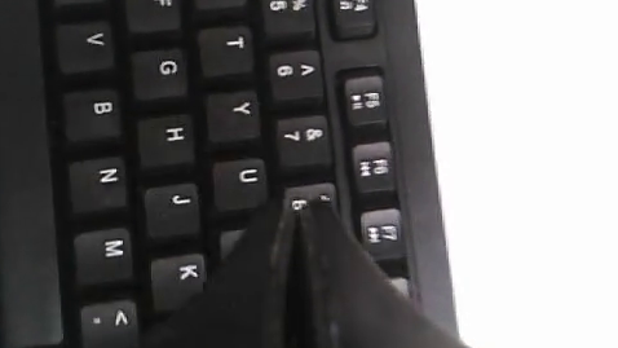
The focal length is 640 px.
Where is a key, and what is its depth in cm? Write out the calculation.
Position in the image: (172, 207)
Edge pixels: (145, 215), (199, 211)
Size in the image = √((199 − 145)² + (215 − 211)²) = 54 px
Real size ≈ 1.4 cm
Depth = focal length × real size ÷ size in the image = 640 × 1.4 ÷ 54 = 16.6 cm
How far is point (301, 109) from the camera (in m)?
0.18
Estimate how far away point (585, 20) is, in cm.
21.0
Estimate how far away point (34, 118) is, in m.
0.17
